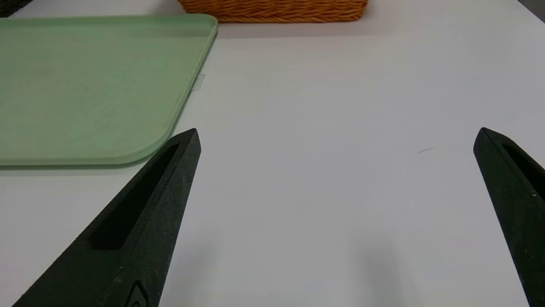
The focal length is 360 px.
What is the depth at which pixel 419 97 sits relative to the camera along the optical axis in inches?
12.28

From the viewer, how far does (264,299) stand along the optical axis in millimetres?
190

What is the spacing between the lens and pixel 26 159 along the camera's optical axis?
0.284m

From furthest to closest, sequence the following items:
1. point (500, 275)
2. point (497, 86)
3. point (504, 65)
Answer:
1. point (504, 65)
2. point (497, 86)
3. point (500, 275)

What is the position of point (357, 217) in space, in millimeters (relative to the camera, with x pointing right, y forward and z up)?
(54, 223, -40)

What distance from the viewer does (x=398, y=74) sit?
1.121ft

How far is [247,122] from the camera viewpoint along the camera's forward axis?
0.993 feet

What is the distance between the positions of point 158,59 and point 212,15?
11.4 centimetres

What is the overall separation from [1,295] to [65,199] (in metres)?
0.067

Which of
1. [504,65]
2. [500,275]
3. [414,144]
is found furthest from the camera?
[504,65]

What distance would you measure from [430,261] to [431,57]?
0.243m

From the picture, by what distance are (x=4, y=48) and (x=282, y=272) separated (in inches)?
16.72

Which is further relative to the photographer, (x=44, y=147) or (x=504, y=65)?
(x=504, y=65)

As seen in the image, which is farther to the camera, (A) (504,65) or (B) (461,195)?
(A) (504,65)

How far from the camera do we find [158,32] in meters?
0.442

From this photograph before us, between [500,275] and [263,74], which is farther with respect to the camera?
[263,74]

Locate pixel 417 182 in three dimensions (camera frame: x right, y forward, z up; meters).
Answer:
(0.100, 0.239, -0.020)

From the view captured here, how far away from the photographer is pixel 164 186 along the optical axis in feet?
0.309

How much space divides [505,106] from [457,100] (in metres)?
0.039

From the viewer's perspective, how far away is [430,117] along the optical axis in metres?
0.289

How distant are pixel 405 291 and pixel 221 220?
116mm

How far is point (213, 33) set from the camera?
421mm

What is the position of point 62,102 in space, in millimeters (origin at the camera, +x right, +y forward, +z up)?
(-189, 342, 46)
